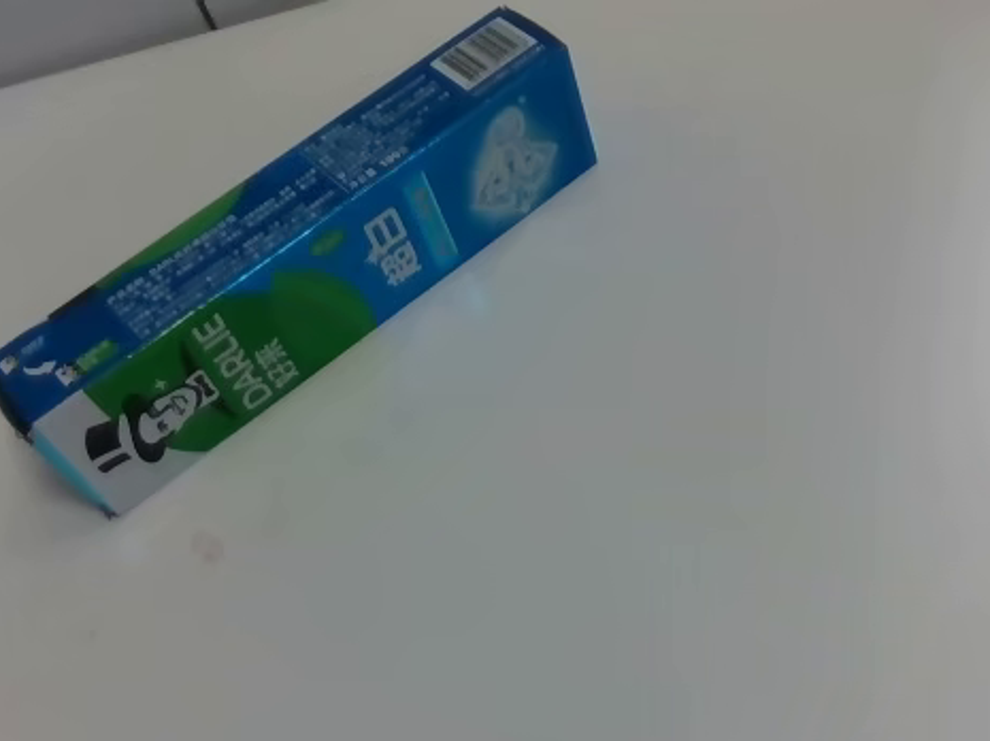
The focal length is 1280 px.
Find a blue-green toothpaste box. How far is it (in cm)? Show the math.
Location: (292, 267)
Edges: (37, 448), (574, 76)
Size in pixels = √((574 − 37)² + (448 − 76)²) = 653 px
True size ≈ 25.1 cm
Distance from the camera = focal length × true size ÷ size in pixels = 1280 × 25.1 ÷ 653 = 49.2 cm
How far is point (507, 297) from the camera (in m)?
0.52
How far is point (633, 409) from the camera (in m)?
0.48
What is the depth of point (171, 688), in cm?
42.5
